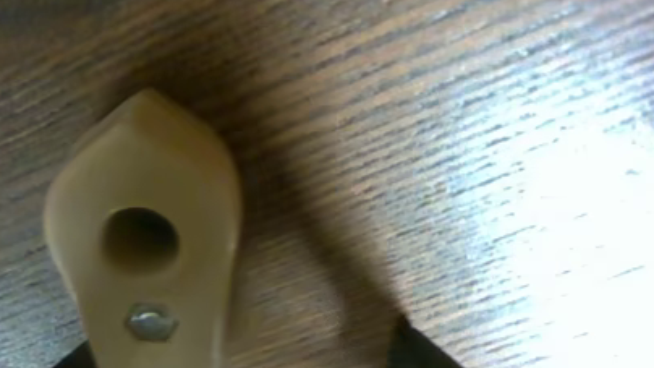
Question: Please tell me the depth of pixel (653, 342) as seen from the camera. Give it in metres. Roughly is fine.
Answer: roughly 0.11 metres

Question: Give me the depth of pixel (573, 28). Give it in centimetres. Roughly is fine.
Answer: roughly 8 centimetres

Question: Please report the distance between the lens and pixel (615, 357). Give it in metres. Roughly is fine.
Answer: roughly 0.11 metres

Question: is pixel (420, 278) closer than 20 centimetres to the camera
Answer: yes

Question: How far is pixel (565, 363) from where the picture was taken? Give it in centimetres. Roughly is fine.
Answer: roughly 11 centimetres

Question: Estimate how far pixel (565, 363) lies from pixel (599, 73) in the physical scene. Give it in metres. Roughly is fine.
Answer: roughly 0.06 metres

